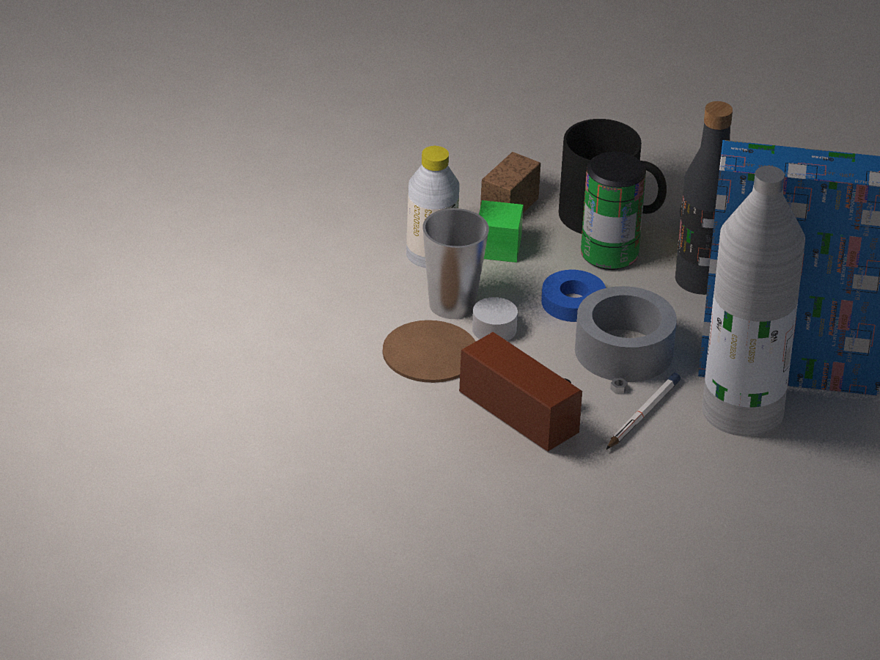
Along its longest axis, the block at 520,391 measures 0.15 m.
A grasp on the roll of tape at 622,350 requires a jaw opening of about 0.11 m.
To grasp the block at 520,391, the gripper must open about 0.07 m.
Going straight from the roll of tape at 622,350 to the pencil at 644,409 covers 0.07 m.
